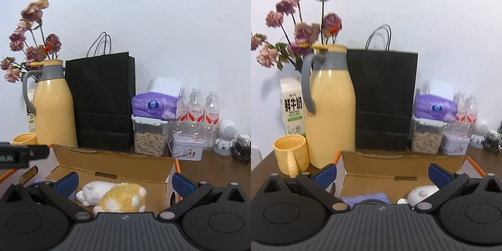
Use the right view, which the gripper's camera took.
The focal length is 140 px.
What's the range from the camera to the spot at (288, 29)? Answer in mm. 451 millimeters
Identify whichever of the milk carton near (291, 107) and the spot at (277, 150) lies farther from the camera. The milk carton near (291, 107)
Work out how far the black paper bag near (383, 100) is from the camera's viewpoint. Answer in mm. 447 millimeters
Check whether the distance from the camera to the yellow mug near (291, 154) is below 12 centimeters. Nope
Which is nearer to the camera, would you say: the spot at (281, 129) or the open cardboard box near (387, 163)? The open cardboard box near (387, 163)
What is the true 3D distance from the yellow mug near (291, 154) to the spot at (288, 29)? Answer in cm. 56.8 centimeters
